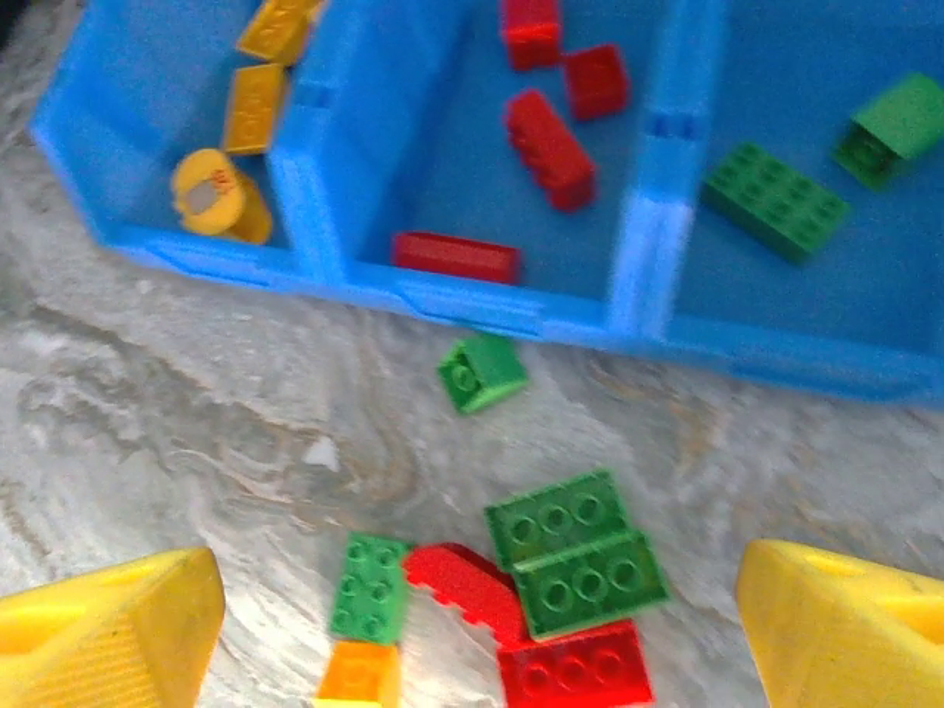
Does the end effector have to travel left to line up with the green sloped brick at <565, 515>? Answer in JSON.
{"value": false}
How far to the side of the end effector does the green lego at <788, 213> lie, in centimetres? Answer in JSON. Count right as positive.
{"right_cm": 15.5}
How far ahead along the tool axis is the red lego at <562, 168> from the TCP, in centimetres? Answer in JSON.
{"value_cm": 24.7}
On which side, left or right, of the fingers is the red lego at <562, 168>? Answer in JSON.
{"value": "right"}
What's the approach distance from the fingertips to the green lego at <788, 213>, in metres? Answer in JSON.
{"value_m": 0.215}
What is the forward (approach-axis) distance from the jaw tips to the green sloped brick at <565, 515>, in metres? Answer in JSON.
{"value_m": 0.143}
